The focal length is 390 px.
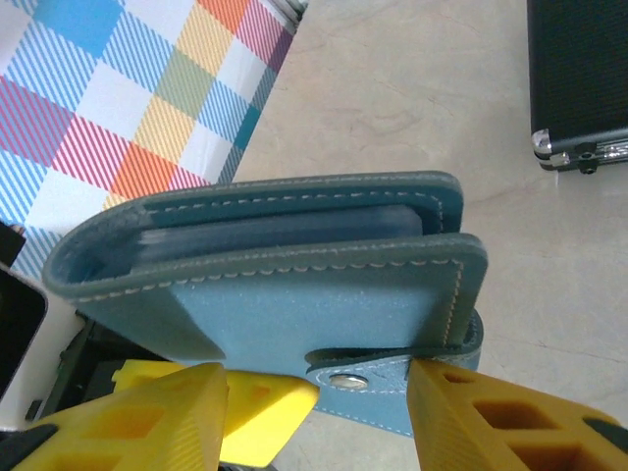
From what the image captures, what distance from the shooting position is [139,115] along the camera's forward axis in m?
0.62

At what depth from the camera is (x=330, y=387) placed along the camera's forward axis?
11.8cm

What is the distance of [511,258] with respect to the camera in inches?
14.58

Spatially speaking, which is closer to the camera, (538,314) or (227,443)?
(227,443)

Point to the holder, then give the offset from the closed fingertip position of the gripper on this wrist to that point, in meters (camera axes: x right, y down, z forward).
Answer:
[294, 285], offset (-0.004, -0.027, -0.028)

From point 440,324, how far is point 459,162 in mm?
399

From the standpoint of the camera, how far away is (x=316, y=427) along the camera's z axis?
1.453 ft

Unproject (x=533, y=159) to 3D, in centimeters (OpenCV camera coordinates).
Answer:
(22.6, -7.8, 38.6)

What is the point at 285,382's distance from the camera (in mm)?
116

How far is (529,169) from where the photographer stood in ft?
1.26

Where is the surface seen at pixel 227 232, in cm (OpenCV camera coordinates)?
(-1.5, -0.1, 7.0)

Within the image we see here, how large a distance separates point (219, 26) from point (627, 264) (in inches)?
27.05

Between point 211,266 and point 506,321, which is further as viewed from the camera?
point 506,321

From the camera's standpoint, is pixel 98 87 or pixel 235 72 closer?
pixel 98 87

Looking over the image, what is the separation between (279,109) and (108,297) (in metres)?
0.65

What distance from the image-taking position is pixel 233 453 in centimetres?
11.6

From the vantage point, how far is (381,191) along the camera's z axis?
2.52 inches
